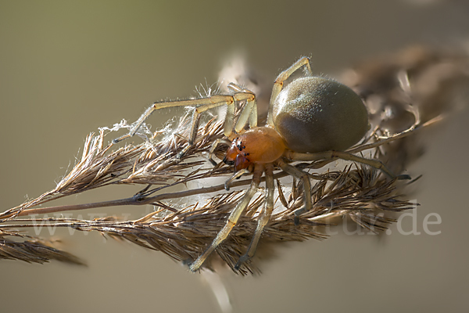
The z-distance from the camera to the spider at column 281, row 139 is 4.9 cm.
